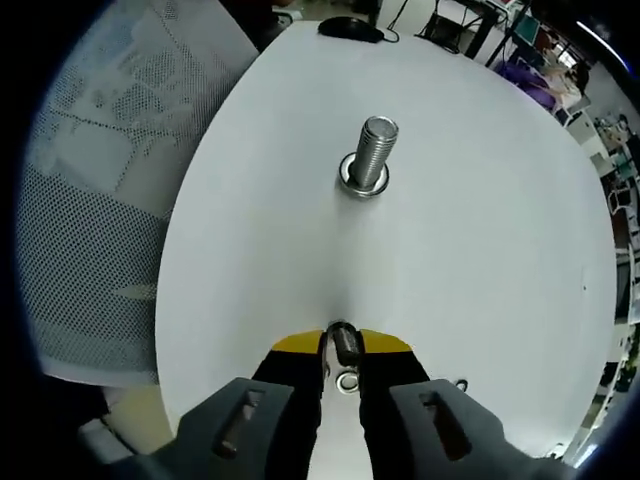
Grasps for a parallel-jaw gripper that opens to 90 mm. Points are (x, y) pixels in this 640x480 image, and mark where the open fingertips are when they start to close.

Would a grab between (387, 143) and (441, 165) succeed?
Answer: No

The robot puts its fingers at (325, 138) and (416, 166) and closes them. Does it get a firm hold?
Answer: Yes

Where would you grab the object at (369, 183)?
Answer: [[340, 145], [401, 167]]

